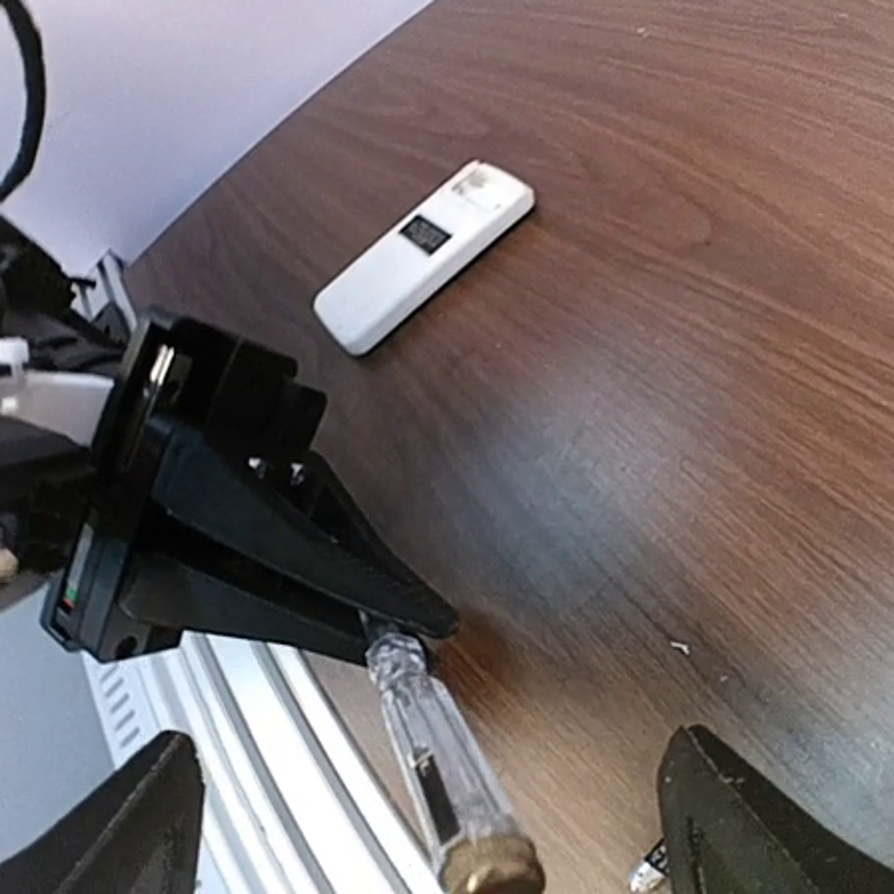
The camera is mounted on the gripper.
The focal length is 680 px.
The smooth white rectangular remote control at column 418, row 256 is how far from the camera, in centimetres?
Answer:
Approx. 35.7 centimetres
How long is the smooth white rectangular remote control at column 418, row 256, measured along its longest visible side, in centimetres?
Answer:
Approx. 13.1 centimetres
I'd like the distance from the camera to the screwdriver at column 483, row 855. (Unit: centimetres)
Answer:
Approx. 7.4 centimetres
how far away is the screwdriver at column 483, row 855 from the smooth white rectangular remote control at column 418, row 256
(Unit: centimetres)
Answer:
Approx. 31.5 centimetres
